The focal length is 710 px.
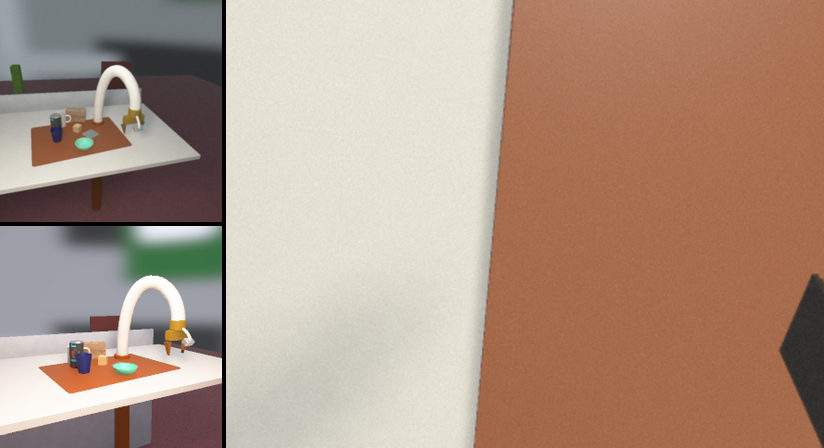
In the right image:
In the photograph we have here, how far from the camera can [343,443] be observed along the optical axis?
0.654 ft

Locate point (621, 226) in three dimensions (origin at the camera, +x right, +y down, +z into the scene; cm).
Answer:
(2.0, 0.1, 15.0)

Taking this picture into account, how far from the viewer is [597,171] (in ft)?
0.46

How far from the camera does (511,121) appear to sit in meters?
0.13

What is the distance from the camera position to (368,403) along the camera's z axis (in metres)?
0.19

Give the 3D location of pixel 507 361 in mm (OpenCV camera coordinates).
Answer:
(-4, 34, 176)

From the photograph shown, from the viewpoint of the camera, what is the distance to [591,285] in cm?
16.1

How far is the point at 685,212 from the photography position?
0.15 m

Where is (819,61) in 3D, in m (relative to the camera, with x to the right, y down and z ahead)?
(0.050, -0.028, 0.129)

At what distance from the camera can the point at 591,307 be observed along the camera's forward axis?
0.17 meters

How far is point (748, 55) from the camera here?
0.417ft

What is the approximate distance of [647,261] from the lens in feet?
0.52
